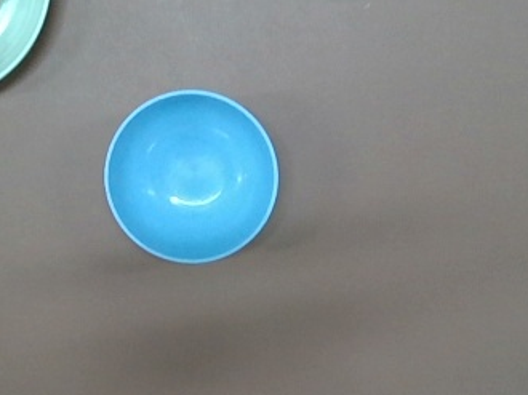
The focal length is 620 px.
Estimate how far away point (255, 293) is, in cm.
55.8
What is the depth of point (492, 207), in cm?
54.5
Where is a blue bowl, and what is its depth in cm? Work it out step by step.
Location: (191, 165)
Opposite edges: (130, 115), (252, 238)
Size in pixels = √((252 - 130)² + (238 - 115)²) = 173 px
True size ≈ 13.3 cm
Distance from the camera = focal length × true size / size in pixels = 620 × 13.3 / 173 = 47.7 cm
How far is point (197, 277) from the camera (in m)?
0.554
